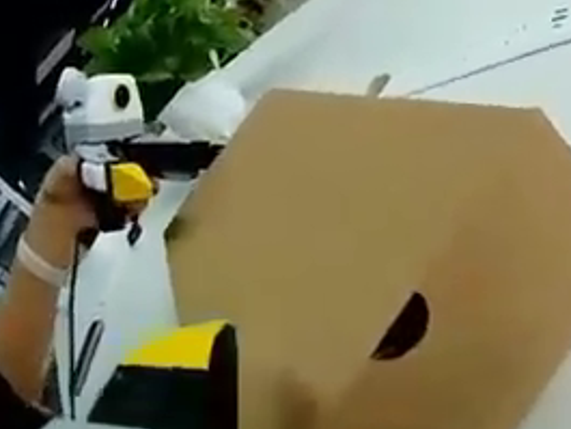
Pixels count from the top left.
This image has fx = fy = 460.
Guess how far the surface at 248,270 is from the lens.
20.9 cm.
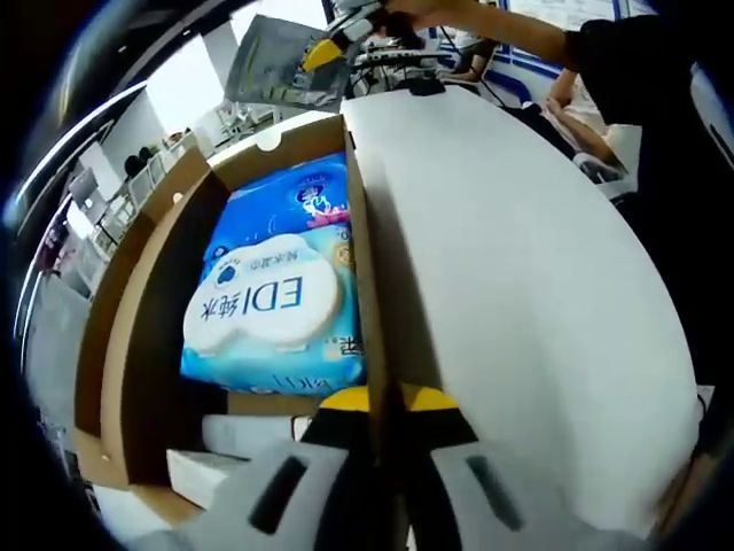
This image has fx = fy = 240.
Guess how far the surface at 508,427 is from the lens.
11.2 cm.
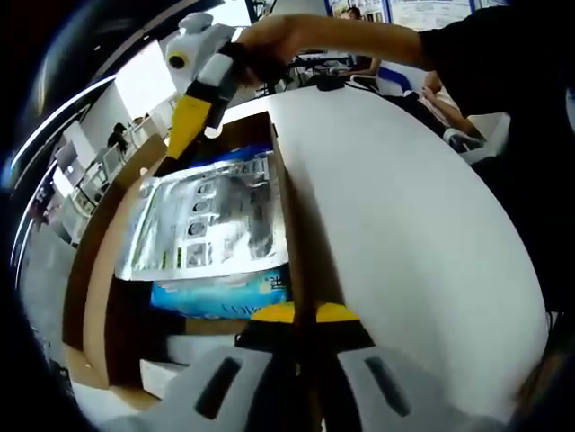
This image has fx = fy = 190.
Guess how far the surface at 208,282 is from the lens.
11.5 cm.
